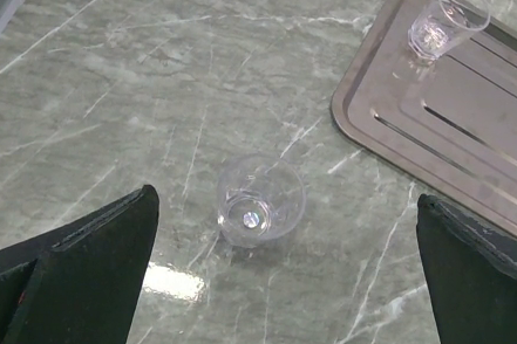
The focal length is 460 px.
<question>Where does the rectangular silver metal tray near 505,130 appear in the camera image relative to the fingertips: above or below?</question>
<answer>above</answer>
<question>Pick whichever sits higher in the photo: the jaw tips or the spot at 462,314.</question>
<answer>the jaw tips</answer>
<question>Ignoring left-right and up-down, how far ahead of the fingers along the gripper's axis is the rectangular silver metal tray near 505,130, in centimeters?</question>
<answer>26.1</answer>
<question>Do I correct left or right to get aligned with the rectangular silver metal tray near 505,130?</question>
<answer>right</answer>
